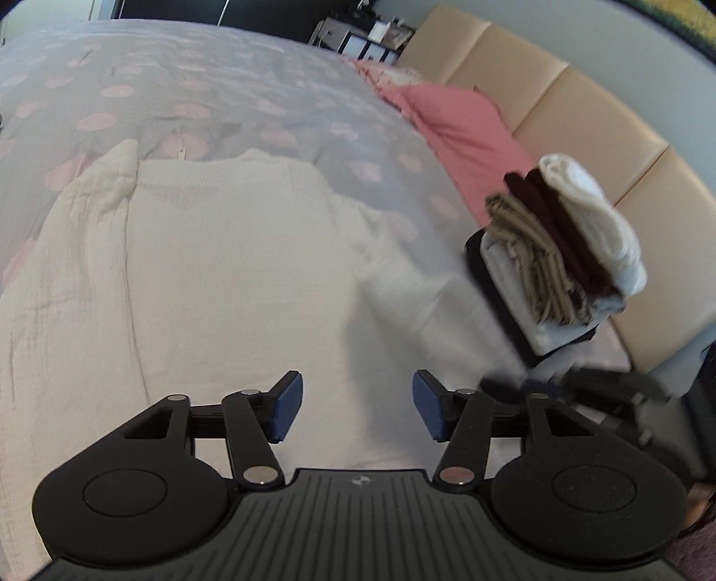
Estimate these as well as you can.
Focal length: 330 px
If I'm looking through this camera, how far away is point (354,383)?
0.301m
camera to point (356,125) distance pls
0.728m
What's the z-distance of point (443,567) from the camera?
0.037m
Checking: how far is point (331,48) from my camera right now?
1.488m
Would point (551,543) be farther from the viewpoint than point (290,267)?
no
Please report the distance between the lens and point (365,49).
1.466m
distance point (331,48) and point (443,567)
2.054m
